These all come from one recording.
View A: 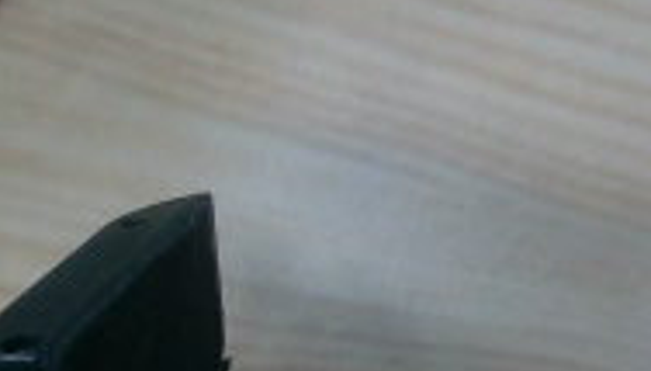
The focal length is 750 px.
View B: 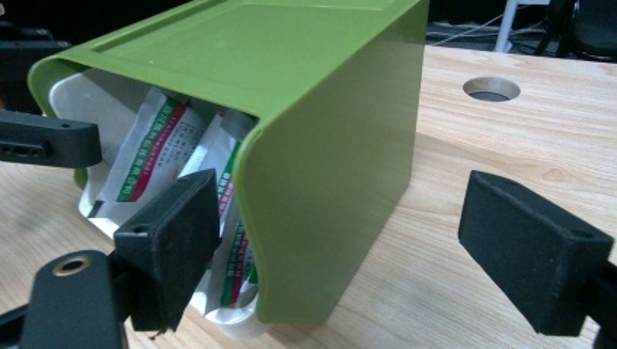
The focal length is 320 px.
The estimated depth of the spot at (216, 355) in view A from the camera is 9 centimeters.
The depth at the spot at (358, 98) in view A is 14 centimeters.
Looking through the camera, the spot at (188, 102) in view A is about 14 centimeters away.
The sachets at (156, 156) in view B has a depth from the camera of 16 centimeters.
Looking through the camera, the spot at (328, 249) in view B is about 14 centimeters away.
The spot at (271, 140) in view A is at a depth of 13 centimeters.
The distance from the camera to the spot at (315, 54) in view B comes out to 11 centimeters.
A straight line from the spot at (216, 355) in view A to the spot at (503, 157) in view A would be 6 centimeters long.
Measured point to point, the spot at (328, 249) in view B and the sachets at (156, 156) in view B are 10 centimeters apart.
